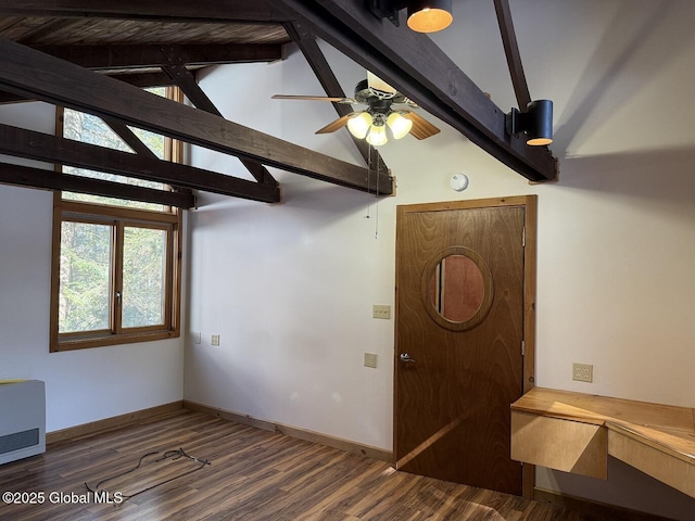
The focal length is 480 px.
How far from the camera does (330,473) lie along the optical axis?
3676mm

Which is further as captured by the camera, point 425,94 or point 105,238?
point 105,238

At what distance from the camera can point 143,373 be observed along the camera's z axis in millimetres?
4965

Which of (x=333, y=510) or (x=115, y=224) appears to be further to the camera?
(x=115, y=224)

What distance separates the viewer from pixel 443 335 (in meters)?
3.61

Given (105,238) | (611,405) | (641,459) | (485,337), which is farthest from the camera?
(105,238)

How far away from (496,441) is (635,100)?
95.6 inches

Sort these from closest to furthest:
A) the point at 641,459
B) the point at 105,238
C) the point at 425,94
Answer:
the point at 425,94, the point at 641,459, the point at 105,238

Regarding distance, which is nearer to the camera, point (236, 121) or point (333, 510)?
point (333, 510)

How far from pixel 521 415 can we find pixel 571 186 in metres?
1.53

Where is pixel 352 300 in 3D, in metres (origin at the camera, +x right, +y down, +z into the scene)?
(0.04, 0.34, 4.14)

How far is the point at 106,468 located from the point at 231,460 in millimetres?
934

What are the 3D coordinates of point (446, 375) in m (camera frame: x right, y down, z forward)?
(0.74, 0.86, 3.59)

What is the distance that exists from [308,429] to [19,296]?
274 centimetres

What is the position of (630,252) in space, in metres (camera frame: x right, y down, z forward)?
(1.77, -0.05, 3.00)

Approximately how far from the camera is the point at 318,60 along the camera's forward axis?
11.5 feet

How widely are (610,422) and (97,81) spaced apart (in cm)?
300

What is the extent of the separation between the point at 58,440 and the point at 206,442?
130 centimetres

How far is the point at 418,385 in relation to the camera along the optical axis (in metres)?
3.72

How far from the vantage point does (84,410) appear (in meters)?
4.47

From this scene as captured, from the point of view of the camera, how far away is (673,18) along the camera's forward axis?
114 inches

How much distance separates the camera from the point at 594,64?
3131 millimetres

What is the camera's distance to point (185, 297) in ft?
17.6
